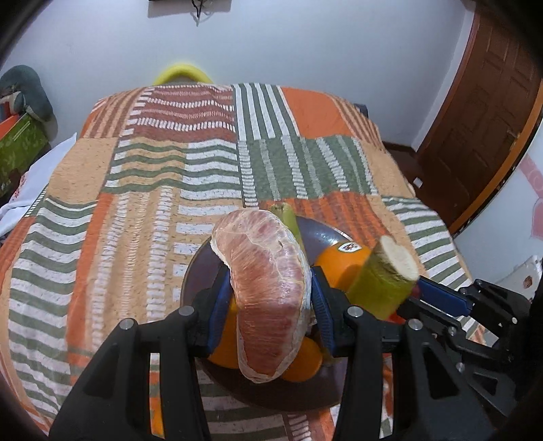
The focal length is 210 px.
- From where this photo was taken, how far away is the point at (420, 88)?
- ~117.6 centimetres.
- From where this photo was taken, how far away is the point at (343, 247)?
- ~16.6 centimetres.
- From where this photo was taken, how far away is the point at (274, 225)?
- ~11.8 centimetres.
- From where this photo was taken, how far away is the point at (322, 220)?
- ~25.2 centimetres.
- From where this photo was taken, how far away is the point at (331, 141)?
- ~33.4 centimetres.
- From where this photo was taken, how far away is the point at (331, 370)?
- ~13.7 centimetres.
